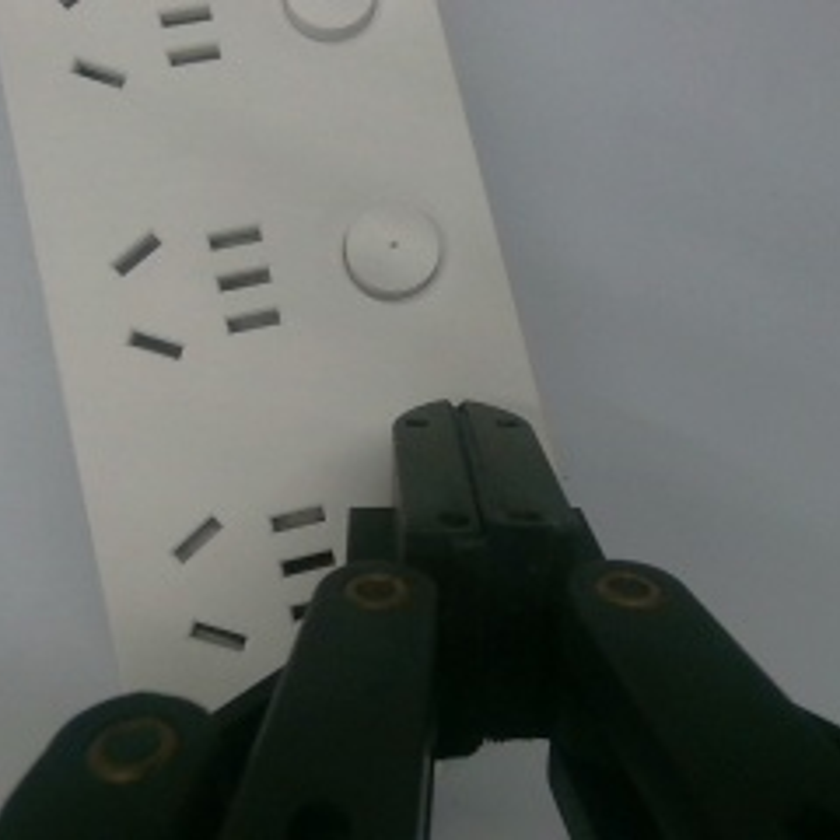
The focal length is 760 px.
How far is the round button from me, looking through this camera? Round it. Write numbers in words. Eleven centimetres.
